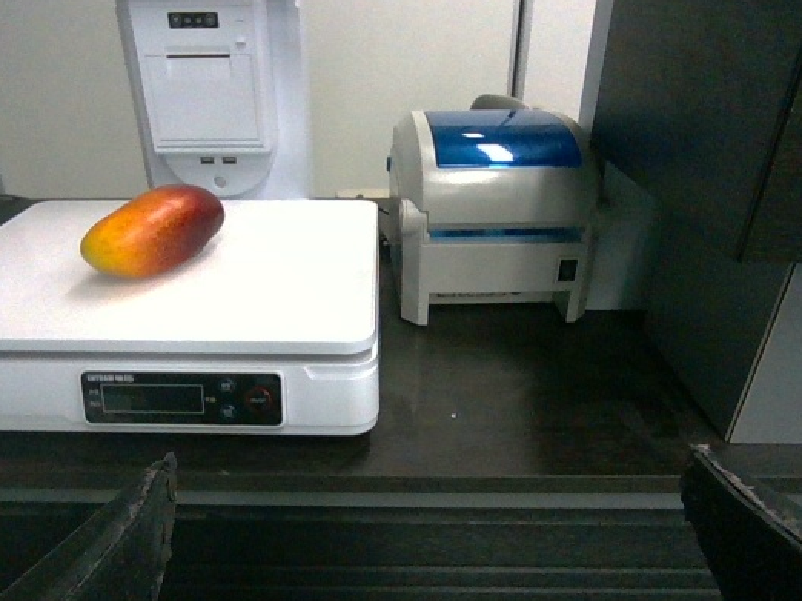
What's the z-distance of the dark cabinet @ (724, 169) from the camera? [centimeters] 32.1 cm
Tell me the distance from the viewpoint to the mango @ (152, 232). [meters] 0.446 m
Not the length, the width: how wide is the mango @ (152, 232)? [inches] 2.4 in
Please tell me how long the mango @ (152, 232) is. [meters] 0.112 m
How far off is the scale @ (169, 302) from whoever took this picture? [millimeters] 435 mm
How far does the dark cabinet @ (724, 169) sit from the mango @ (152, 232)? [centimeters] 36.3 cm
